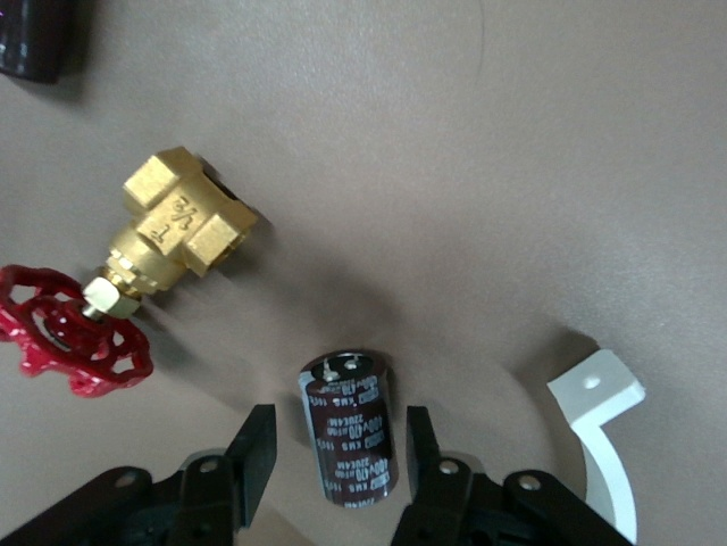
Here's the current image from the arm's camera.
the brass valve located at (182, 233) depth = 13.1 cm
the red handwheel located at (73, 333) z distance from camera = 13.1 cm
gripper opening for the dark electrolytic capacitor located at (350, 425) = 2.8 cm
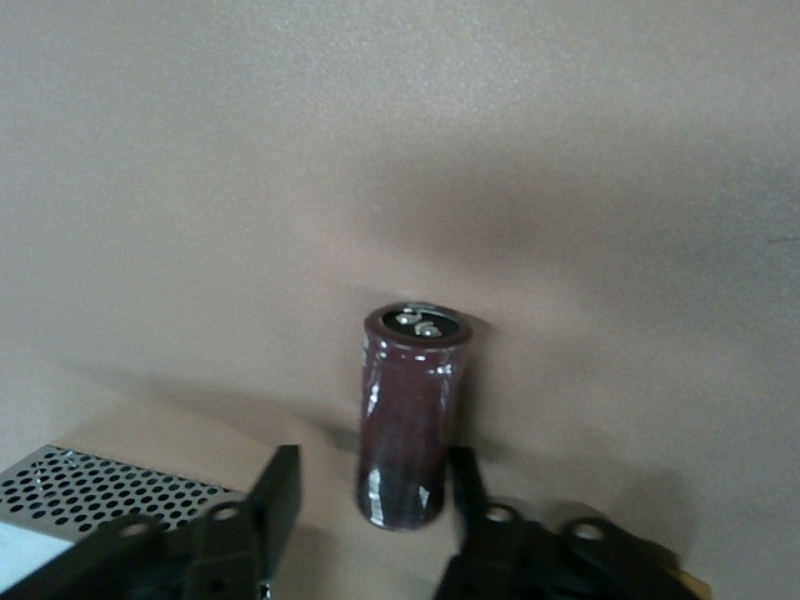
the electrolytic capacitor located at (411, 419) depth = 13.1 cm
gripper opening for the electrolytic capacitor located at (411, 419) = 2.8 cm
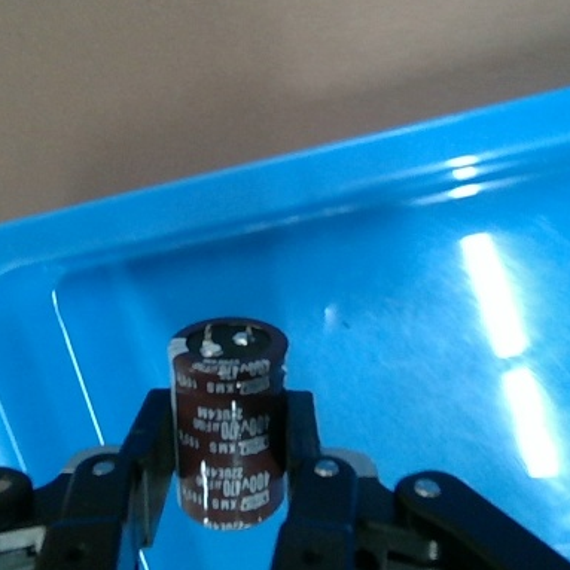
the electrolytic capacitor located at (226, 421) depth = 13.5 cm
